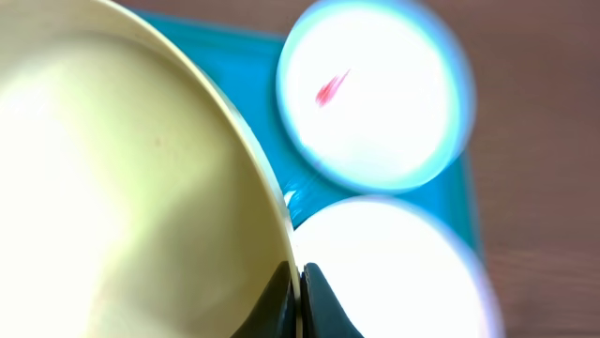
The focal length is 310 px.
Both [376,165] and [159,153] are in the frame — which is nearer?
[159,153]

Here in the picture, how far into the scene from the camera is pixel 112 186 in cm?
12.1

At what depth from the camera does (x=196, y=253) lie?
0.376ft

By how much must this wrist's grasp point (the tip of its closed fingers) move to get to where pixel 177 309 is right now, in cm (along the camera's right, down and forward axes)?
(-4.7, 2.1, 2.5)

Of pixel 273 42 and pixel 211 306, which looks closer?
pixel 211 306

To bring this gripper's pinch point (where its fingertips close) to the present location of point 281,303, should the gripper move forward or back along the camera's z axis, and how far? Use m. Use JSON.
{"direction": "back", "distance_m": 0.029}

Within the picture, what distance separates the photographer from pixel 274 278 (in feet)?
0.259

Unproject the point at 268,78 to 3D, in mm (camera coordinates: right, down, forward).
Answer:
(-27, -82, 281)

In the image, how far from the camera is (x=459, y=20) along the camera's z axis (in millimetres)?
375

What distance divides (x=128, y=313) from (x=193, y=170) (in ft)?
0.228

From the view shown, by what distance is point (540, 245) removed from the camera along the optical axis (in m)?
0.308

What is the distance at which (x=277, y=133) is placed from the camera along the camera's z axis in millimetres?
268

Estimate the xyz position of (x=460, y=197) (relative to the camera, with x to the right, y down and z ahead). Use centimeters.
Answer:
(16.0, 2.9, 29.6)

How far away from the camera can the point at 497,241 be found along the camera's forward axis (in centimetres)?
29.6

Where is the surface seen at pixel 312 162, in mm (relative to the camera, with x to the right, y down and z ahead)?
(13, -4, 267)

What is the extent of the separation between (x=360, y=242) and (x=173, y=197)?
7.04 inches

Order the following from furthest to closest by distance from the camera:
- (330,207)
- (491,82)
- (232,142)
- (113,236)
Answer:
(491,82)
(330,207)
(113,236)
(232,142)

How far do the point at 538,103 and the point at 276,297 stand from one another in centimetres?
43.7

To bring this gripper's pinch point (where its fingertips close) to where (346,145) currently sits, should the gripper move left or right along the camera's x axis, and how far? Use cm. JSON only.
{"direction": "right", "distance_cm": 4.4}

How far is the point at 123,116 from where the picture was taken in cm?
11.5

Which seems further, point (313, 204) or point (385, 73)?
point (385, 73)

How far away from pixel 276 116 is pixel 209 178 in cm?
17.0

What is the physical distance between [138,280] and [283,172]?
0.498 feet

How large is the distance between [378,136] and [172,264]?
0.220m

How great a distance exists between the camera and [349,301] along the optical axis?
0.239 meters

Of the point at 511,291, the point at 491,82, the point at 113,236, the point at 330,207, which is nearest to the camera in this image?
the point at 113,236

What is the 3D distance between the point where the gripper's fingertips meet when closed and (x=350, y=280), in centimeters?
16.5
